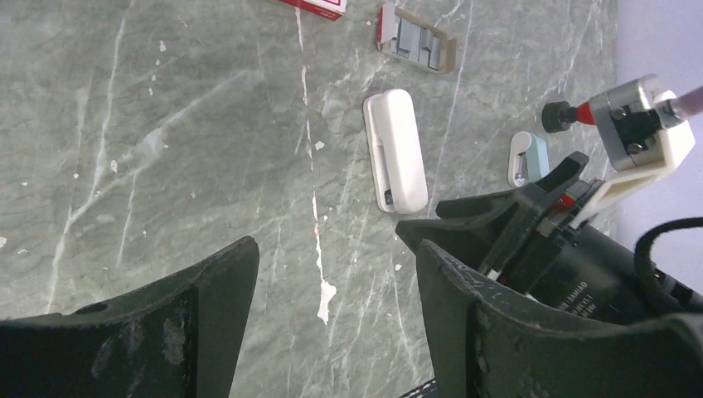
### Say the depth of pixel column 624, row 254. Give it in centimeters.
That's 19.6 cm.

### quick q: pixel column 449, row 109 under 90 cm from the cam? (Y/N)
Y

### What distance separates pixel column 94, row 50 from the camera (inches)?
That's 8.3 in.

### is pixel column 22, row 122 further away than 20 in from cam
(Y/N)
N

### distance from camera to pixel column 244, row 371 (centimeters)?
Roughly 27.0 cm.

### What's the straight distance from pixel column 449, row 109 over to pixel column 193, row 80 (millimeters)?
Around 254 mm, point to point.

